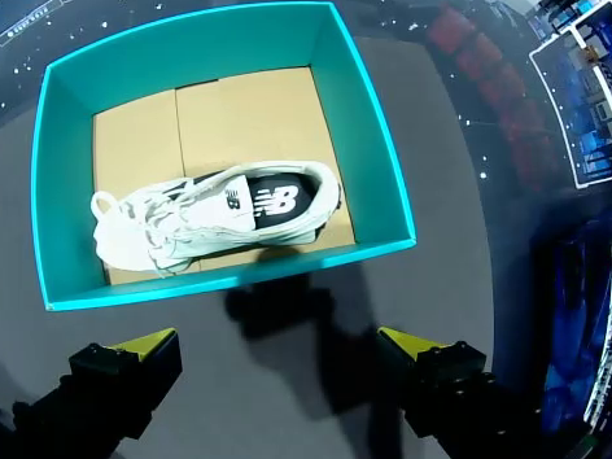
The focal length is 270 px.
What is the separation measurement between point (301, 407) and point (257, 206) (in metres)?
0.295

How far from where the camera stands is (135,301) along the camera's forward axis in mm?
191

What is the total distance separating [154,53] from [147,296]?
0.953ft

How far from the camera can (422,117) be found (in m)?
0.431

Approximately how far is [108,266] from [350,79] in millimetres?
390

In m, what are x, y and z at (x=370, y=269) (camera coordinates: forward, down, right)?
(0.382, 0.055, 0.092)

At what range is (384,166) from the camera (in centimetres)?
26.1

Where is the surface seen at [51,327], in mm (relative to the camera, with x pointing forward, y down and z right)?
(274, 156, -399)

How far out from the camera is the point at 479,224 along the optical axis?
43.6cm

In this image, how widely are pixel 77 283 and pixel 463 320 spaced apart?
0.581 m

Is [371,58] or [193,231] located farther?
[371,58]

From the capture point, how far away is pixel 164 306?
32.1cm

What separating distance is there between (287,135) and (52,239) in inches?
12.83

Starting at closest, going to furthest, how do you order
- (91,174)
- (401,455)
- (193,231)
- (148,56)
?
(193,231)
(148,56)
(91,174)
(401,455)

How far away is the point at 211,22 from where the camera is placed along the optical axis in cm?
24.1

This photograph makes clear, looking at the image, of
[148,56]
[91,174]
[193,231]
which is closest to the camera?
[193,231]

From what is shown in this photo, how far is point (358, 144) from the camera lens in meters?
0.303

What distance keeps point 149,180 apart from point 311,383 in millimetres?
363

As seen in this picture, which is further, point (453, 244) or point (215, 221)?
point (453, 244)

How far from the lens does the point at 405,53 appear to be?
44.4cm

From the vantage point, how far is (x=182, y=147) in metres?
0.338

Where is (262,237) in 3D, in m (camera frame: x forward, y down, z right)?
(0.256, 0.008, -0.041)

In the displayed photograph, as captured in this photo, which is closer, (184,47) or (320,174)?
(320,174)
